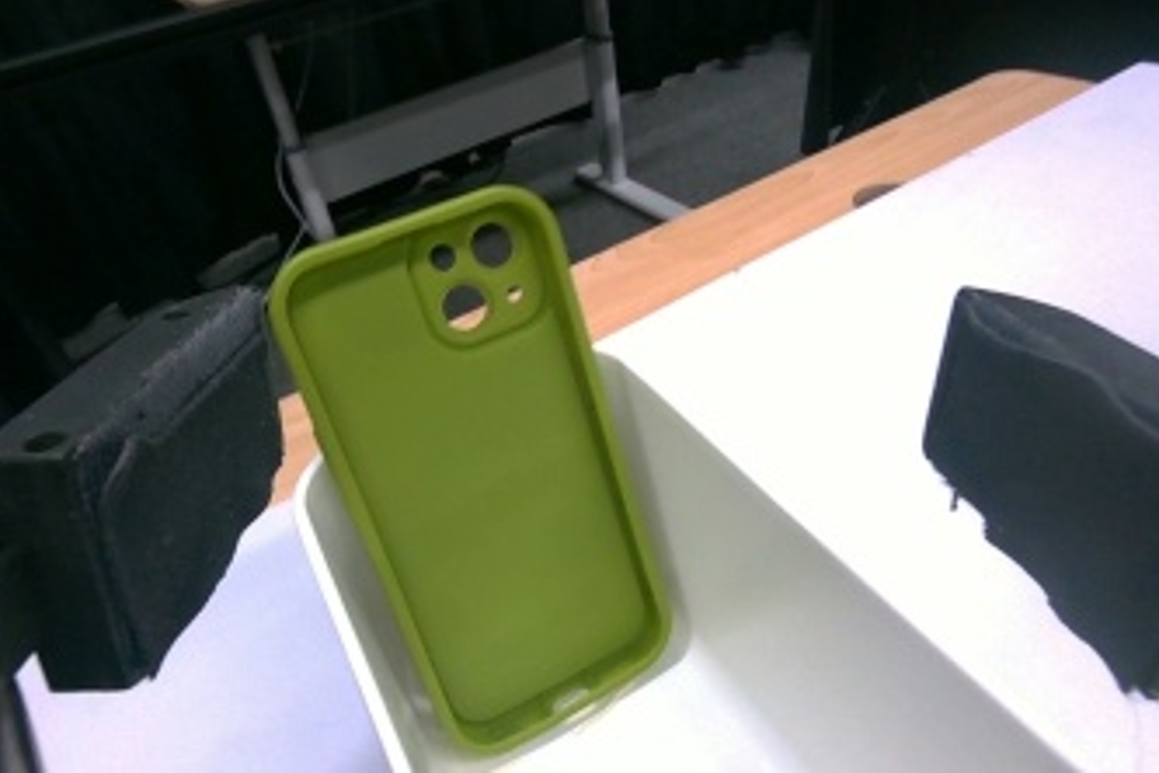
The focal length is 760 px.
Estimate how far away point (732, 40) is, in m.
2.46
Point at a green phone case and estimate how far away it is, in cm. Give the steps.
Pixel: (454, 402)
Endpoints: (394, 220), (565, 717)
Apparent span = sqrt((565 - 394)**2 + (717 - 220)**2) = 526 px
True span ~ 15.1 cm
Distance = focal length * true span / apparent span = 760 * 15.1 / 526 = 21.8 cm
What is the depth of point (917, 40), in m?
1.35
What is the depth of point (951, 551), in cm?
25.8
